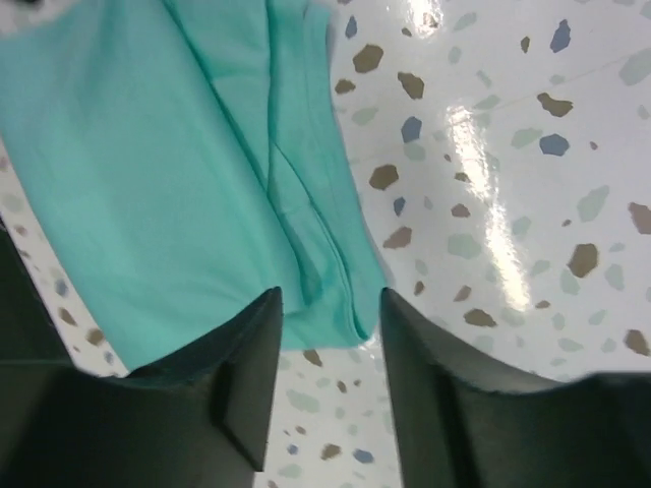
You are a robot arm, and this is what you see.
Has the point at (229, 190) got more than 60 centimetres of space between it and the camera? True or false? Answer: False.
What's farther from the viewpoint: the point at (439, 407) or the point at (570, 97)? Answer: The point at (570, 97) is deeper.
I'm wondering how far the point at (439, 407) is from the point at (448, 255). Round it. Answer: I'd say 19 centimetres.
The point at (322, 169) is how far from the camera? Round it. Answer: Maybe 26 centimetres.
